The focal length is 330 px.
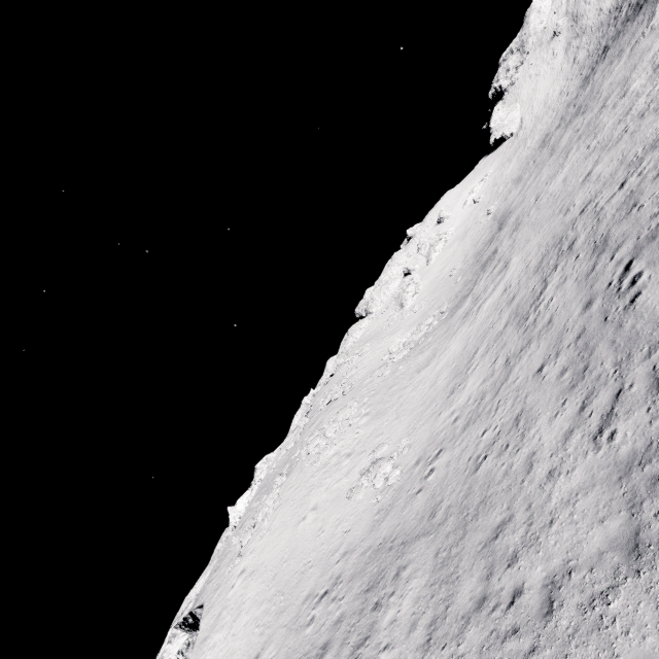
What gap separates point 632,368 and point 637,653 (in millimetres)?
6657

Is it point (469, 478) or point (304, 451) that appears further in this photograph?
point (304, 451)

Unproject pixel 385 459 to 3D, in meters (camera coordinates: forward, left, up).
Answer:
(21.03, -3.58, -8.31)

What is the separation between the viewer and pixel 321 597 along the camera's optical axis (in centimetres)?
1619

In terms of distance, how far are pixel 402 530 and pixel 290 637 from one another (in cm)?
789

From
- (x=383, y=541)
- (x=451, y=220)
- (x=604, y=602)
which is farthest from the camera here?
(x=451, y=220)

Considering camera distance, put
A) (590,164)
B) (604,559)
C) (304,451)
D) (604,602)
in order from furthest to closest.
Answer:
1. (304,451)
2. (590,164)
3. (604,559)
4. (604,602)

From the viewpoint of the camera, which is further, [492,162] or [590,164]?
[492,162]

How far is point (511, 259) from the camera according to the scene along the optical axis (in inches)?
1115

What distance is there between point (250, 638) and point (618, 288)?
25.5m

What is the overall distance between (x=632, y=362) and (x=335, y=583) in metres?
15.7

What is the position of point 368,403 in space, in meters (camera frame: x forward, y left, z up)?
(31.88, -3.74, -7.12)

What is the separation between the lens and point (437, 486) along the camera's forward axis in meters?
14.8

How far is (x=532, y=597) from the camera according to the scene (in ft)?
24.3

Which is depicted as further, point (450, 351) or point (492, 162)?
point (492, 162)

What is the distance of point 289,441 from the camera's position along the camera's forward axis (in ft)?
140

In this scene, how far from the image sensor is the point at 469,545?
10492 millimetres

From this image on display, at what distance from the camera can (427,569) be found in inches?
451

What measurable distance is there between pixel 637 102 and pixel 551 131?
3355 cm

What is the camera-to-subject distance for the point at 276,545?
2531 centimetres

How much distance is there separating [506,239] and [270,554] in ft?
123

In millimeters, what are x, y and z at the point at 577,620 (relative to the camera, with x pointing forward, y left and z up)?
(6293, -4730, -5556)

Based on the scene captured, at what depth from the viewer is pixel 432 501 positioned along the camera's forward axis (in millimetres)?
14172
